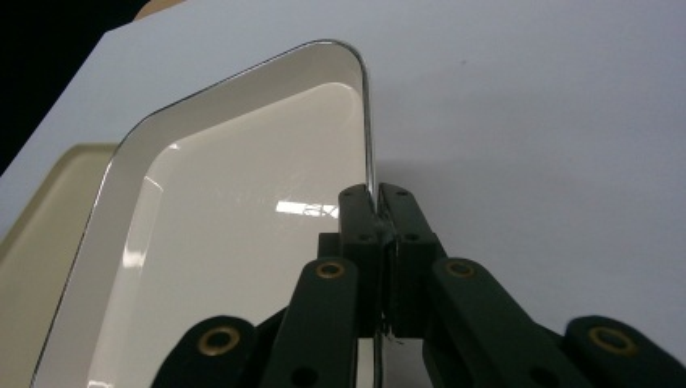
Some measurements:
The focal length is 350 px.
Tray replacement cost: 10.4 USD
**What distance separates the spot at pixel (555,299) from the camera? A rough figure will do. Tell me briefly.**
122mm.

**Which is at less depth: the spot at pixel (62,240) or the white dish seen at (235,225)? Tell me briefly.**
Pretty sure it's the white dish seen at (235,225).

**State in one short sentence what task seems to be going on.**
A robotic gripper is grasping the rim of a white tray.

**Quick one: depth of the spot at pixel (578,110)? A rough figure will do. Tell me briefly.**
The camera is 147mm from the spot at pixel (578,110).

**How far does the camera sit from the spot at pixel (678,172)? A rough figure will do. Tell me briefly.**
121mm, roughly.

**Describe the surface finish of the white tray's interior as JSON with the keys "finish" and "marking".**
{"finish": "smooth and glossy", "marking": "bright light reflections"}

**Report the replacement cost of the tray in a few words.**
10.4 USD

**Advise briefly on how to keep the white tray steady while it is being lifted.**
Grip the rim firmly and keep it level.

